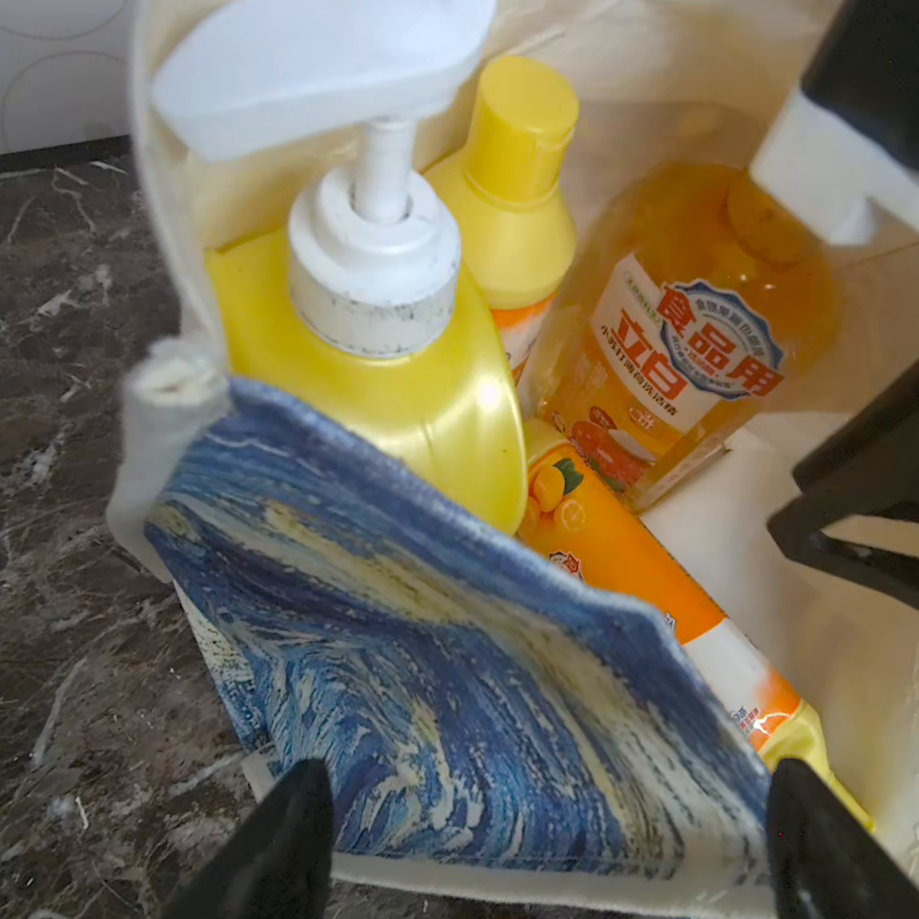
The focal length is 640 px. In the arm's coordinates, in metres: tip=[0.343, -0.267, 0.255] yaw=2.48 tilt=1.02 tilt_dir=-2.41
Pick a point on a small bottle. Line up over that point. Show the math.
Small bottle: pixel (496, 179)
Where the gripper would land: (407, 819)
Offset right in the picture: about -0.011 m (as if seen from straight overhead; perspective puts the point's pixel right of the landing spot)
Offset up in the picture: about 0.131 m
Picture right, in the arm's axes = (cos(yaw), sin(yaw)) = (cos(2.48), sin(2.48)) = (-0.789, 0.614)
Picture up, in the arm's axes = (-sin(yaw), cos(yaw)) = (-0.614, -0.789)
Move = offset right * picture right + offset up * picture up = -0.011 * (-0.789, 0.614) + 0.131 * (-0.614, -0.789) = (-0.072, -0.110) m
Goal = tip + move = (0.343, -0.267) + (-0.072, -0.110) = (0.271, -0.377) m
Distance to move = sqrt((-0.072)^2 + (-0.110)^2) = 0.131 m
Lined up to begin with (within 0.02 m)? 0.131 >= 0.02, so no
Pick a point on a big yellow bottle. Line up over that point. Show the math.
Big yellow bottle: pixel (357, 318)
Where the gripper would land: (407, 819)
Offset right in the picture: about -0.039 m
Offset up in the picture: about 0.079 m
Picture right, in the arm's axes = (cos(yaw), sin(yaw)) = (cos(2.48), sin(2.48)) = (-0.789, 0.614)
Picture up, in the arm's axes = (-sin(yaw), cos(yaw)) = (-0.614, -0.789)
Move = offset right * picture right + offset up * picture up = -0.039 * (-0.789, 0.614) + 0.079 * (-0.614, -0.789) = (-0.018, -0.086) m
Goal = tip + move = (0.343, -0.267) + (-0.018, -0.086) = (0.325, -0.353) m
Distance to move = sqrt((-0.018)^2 + (-0.086)^2) = 0.088 m
Lined up to begin with (within 0.02 m)? 0.088 >= 0.02, so no
